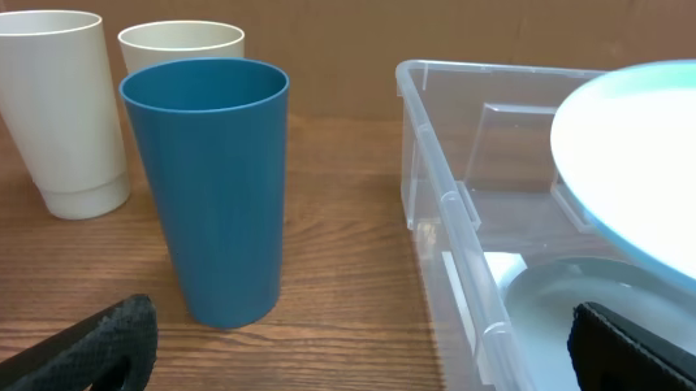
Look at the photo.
How far is the fingertip position from the beige cup at column 171, row 38 (inches)?
Answer:
12.6 inches
Figure out the distance from the fingertips to the container at column 497, row 218. In inches, please.
Answer:
13.9 inches
